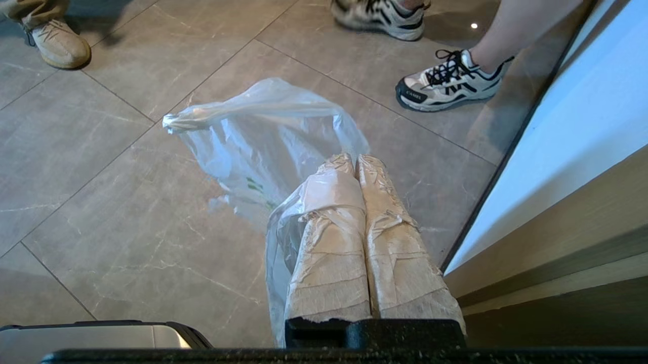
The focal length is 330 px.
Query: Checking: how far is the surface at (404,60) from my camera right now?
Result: The camera is 99 centimeters from the surface at (404,60).
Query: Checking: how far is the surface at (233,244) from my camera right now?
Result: The camera is 74 centimeters from the surface at (233,244).
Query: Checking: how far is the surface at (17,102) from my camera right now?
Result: The camera is 95 centimeters from the surface at (17,102).
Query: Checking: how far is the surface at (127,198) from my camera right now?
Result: The camera is 80 centimeters from the surface at (127,198).
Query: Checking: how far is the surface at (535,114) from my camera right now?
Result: The camera is 83 centimeters from the surface at (535,114).
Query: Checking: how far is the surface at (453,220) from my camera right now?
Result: The camera is 76 centimeters from the surface at (453,220).
